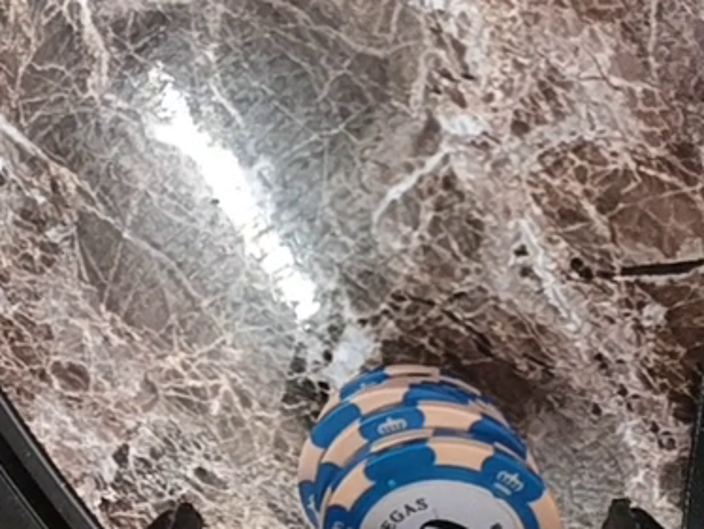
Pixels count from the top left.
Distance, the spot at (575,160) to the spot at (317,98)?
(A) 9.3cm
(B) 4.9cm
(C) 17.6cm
(B)
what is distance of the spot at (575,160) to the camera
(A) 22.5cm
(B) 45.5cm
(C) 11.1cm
(C)
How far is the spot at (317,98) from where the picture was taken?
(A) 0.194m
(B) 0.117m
(B)
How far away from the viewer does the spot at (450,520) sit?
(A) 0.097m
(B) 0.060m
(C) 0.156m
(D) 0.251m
(A)
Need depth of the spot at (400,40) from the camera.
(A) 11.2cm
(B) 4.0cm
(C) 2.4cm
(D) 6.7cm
(A)
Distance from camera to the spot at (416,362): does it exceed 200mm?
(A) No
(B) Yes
(A)
